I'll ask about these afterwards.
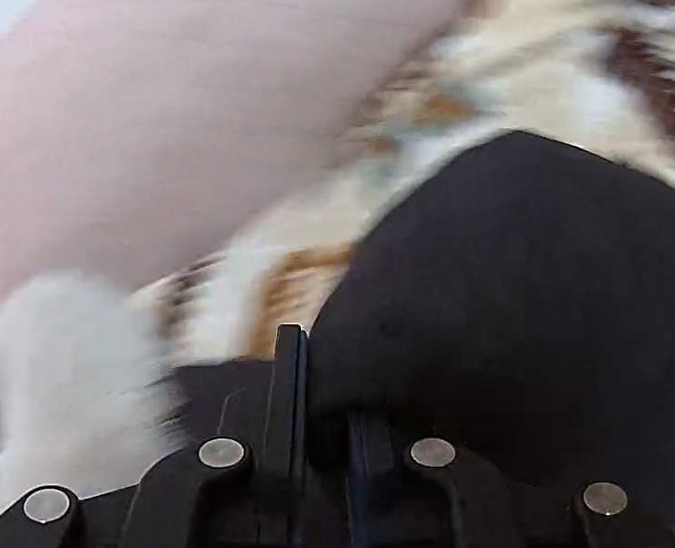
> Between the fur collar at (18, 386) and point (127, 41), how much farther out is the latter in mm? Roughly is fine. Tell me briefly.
68 mm behind.
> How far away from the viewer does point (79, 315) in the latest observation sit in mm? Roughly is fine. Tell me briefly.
About 368 mm from the camera.
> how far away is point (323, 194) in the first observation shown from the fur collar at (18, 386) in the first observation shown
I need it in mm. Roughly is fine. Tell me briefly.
The distance is about 281 mm.
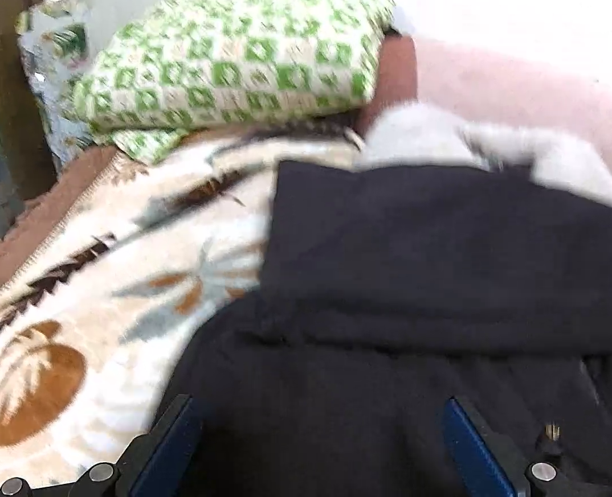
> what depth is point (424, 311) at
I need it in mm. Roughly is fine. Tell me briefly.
The camera is 185 mm from point (424, 311).
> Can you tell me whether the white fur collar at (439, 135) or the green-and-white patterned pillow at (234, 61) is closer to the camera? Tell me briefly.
The white fur collar sits closer.
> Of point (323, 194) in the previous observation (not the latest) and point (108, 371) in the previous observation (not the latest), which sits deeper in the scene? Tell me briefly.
Point (323, 194) in the previous observation (not the latest) lies farther out.
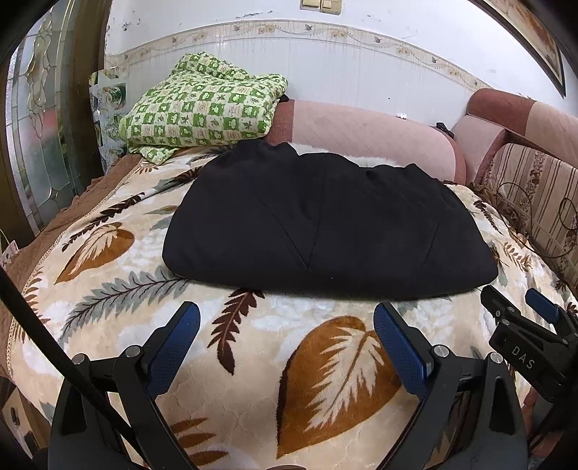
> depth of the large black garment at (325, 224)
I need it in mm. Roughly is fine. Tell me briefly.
That's 230 mm.
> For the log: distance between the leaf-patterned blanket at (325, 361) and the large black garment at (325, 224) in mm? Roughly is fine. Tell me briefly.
Somewhere around 138 mm.
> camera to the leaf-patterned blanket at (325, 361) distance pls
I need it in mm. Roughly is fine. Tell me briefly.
The depth is 188 mm.
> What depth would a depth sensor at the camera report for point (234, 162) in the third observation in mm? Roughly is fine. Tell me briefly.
Depth: 319 mm.
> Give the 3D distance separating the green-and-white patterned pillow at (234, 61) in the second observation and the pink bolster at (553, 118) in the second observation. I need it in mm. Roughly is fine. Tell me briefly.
494 mm or so.
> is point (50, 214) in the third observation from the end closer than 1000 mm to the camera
yes
